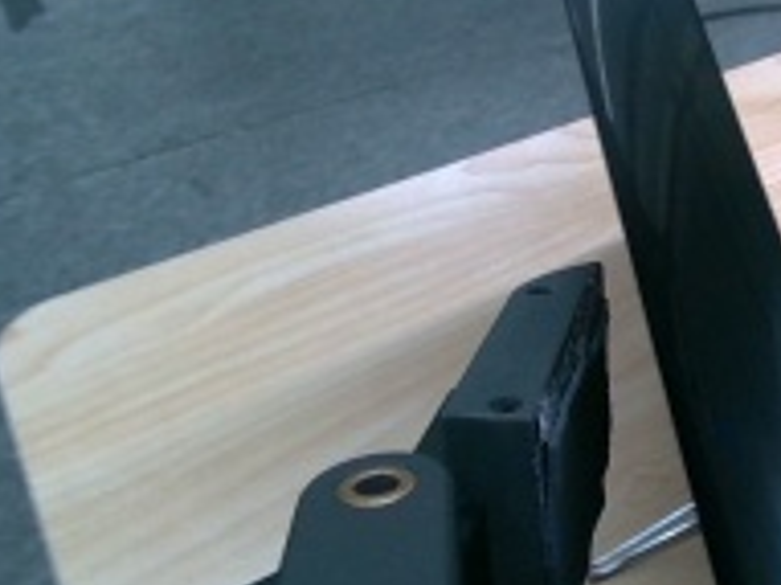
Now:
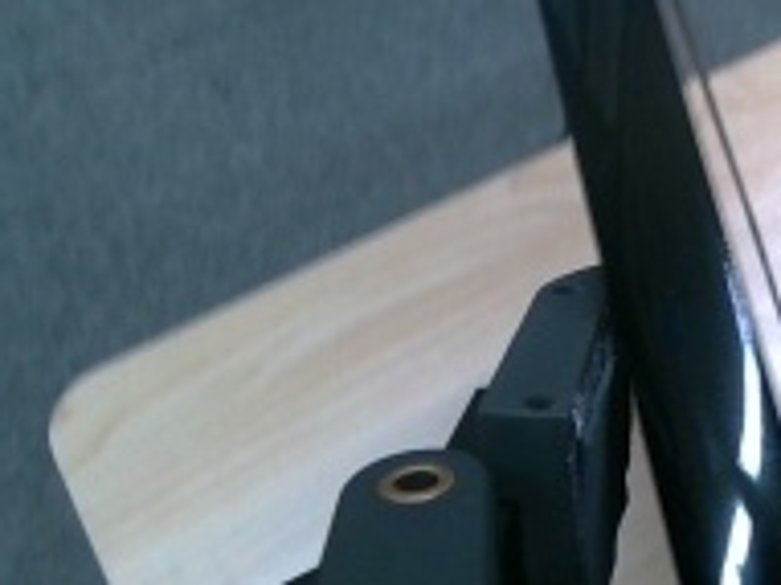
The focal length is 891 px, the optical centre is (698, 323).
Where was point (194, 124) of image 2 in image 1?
[170, 217]
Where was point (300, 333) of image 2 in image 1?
[254, 278]
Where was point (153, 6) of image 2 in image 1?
[145, 111]
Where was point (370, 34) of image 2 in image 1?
[350, 145]
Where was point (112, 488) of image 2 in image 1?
[48, 403]
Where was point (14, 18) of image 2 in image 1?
[9, 115]
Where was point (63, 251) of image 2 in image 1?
hidden
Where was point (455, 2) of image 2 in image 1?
[434, 121]
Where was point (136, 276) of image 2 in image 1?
hidden
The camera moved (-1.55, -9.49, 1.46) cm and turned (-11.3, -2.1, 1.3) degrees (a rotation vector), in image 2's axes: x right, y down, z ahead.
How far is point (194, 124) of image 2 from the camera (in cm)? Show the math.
In image 1: (170, 217)
Lens distortion: small
Corrected for the turn = (170, 217) rotated by (11.3, 2.1, -1.3) degrees = (188, 49)
Parallax in y = 49 - 124 = -75 px
Pixels from centre = 49 - 323 = -274 px
Depth = (focal length × move down - pixels from centre × move ahead) / parallax = (891 × (-9.49) - (-274) × 1.46) / (-75) = (-8455.59 - (-400.04)) / (-75) = -8055.55 / (-75) = 107.4 cm
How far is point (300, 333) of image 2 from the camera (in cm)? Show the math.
In image 1: (254, 278)
Lens distortion: small
Corrected for the turn = (254, 278) rotated by (11.3, 2.1, -1.3) degrees = (279, 110)
Parallax in y = 110 - 333 = -223 px
Pixels from centre = 110 - 323 = -213 px
Depth = (focal length × move down - pixels from centre × move ahead) / parallax = (891 × (-9.49) - (-213) × 1.46) / (-223) = (-8455.59 - (-310.98)) / (-223) = -8144.61 / (-223) = 36.5 cm
